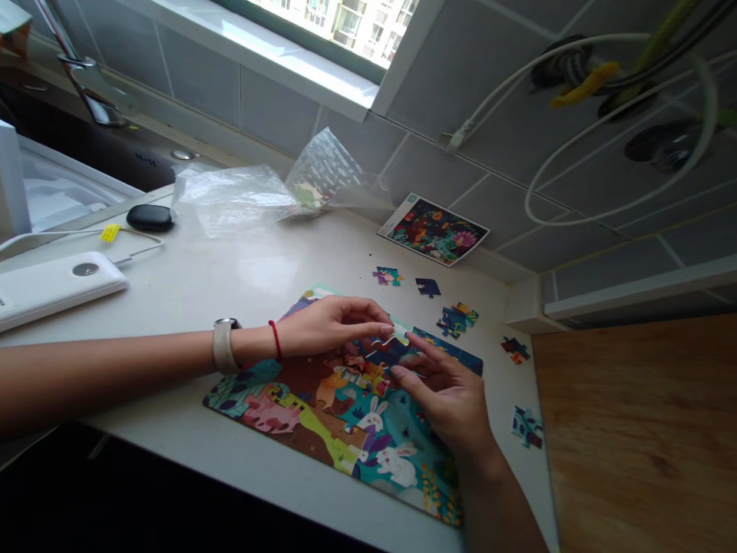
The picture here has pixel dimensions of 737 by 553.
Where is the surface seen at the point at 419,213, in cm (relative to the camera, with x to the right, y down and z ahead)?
(9.7, -16.1, 46.2)

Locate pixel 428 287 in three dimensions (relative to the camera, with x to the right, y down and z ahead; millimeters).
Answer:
(111, 28, 463)

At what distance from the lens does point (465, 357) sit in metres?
0.398

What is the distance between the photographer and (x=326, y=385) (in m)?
0.289

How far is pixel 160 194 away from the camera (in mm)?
346

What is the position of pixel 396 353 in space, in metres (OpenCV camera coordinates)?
(0.030, 0.112, 0.272)

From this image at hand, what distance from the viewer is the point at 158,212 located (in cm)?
31.4

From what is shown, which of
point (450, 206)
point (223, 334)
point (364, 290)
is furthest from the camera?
point (450, 206)

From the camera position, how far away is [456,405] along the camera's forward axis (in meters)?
0.242

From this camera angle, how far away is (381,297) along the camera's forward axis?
0.405 metres

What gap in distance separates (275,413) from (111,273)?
10.82 inches

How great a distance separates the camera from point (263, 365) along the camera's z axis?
27.5cm

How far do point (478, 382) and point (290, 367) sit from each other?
0.207 m

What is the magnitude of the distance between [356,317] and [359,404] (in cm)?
13.7

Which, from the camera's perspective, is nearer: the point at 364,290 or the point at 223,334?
the point at 223,334

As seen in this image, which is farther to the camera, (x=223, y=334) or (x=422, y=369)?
(x=422, y=369)

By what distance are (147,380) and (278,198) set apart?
0.316m

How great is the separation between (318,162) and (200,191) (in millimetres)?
169

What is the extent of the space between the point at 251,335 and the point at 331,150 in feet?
1.042

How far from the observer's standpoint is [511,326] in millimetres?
486

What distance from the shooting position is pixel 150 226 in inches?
12.13

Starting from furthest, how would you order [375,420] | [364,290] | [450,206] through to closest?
[450,206] > [364,290] > [375,420]

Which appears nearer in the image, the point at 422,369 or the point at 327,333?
the point at 327,333
